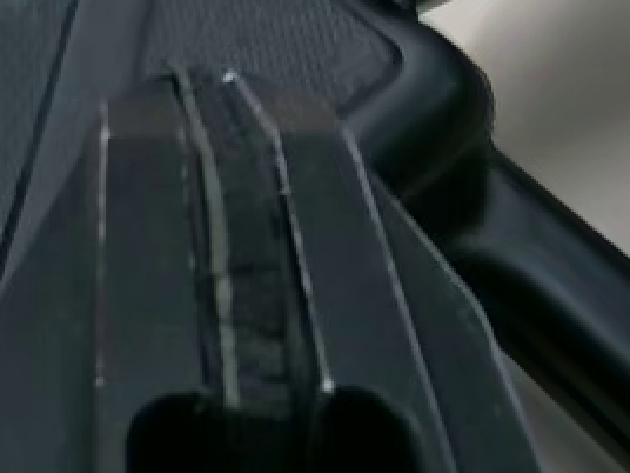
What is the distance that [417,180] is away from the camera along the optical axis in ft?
0.34

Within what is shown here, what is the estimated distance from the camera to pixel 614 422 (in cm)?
12.1

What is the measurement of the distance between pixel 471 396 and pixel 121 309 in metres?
0.02

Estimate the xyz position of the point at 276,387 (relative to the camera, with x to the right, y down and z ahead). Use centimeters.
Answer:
(-0.3, 0.9, 5.9)

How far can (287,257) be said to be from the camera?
0.210ft

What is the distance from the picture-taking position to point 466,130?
0.352ft

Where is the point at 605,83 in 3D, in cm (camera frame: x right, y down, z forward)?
(5.0, -2.7, 16.8)

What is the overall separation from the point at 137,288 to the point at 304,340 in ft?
0.04

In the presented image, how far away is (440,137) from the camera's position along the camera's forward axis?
105mm

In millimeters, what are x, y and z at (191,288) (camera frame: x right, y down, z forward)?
(-8, 3, 61)

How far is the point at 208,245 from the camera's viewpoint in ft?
0.21

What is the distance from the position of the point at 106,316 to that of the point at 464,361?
2.3cm

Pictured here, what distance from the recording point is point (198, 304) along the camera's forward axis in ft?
0.20

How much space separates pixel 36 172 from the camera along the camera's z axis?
0.308 ft

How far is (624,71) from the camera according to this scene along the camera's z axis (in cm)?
16.9
